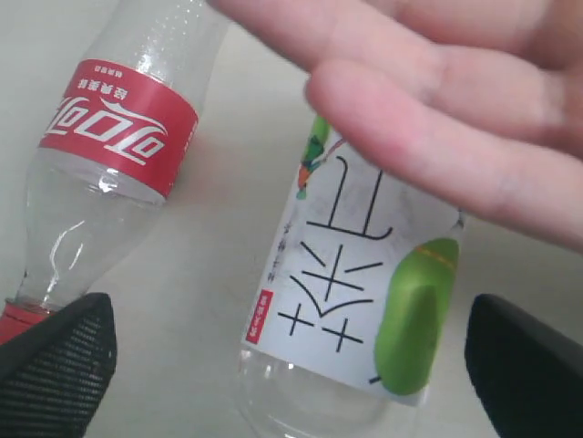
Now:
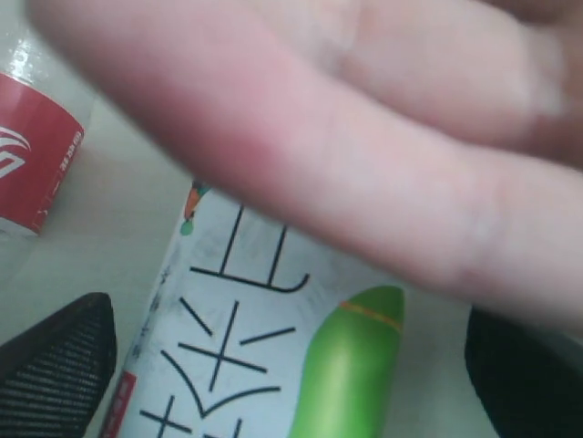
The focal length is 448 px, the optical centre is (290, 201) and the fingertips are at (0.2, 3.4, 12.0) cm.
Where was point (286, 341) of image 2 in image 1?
[376, 271]
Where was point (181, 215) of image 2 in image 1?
[295, 186]
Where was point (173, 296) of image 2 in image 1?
[296, 240]
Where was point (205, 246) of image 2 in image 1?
[317, 207]
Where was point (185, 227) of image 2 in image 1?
[300, 194]
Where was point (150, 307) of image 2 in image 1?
[278, 248]
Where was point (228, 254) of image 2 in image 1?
[333, 212]
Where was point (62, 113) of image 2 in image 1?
[187, 106]
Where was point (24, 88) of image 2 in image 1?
[161, 86]
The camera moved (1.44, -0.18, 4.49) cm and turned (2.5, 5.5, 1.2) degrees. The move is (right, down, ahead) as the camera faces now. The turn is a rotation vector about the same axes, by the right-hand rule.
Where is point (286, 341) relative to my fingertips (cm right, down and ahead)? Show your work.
Same point in image 1: (376, 271)
Lens distortion: small
With the camera's turn undone = (376, 271) rotated by (-2.5, -5.5, -1.2) degrees = (334, 289)
Parallax in y = 289 - 341 = -52 px
Pixels from centre = 289 - 201 = 88 px
Depth = (focal length * move down - pixels from centre * move ahead) / parallax = (448 * (-0.18) - 88 * 4.49) / (-52) = (-80.64 - 395.12) / (-52) = -475.76 / (-52) = 9.1 cm
Right of the camera = (x - centre x) * depth / focal length = (286 - 290) * 9.1 / 448 = -0.1 cm
Down from the camera = (y - centre y) * depth / focal length = (341 - 201) * 9.1 / 448 = 2.8 cm
From the fingertips = (right, down, depth) - fingertips = (-0.1, 2.8, 9.1) - (0.2, 3.4, 12.0) = (-0.3, -0.6, -2.9) cm
Between the fingers? maybe
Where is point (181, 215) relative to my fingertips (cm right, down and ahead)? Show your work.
Same point in image 1: (295, 186)
Lens distortion: small
With the camera's turn undone = (295, 186) rotated by (-2.5, -5.5, -1.2) degrees = (252, 206)
Parallax in x = 252 - 181 = 71 px
Pixels from centre = 252 - 290 = -38 px
Depth = (focal length * move right - pixels from centre * move ahead) / parallax = (448 * 1.44 - (-38) * 4.49) / 71 = (645.12 - (-170.62)) / 71 = 815.74 / 71 = 11.5 cm
Right of the camera = (x - centre x) * depth / focal length = (181 - 290) * 11.5 / 448 = -2.8 cm
Down from the camera = (y - centre y) * depth / focal length = (215 - 201) * 11.5 / 448 = 0.4 cm
From the fingertips = (right, down, depth) - fingertips = (-2.8, 0.4, 11.5) - (0.2, 3.4, 12.0) = (-3.0, -3.0, -0.5) cm
Between the fingers? no
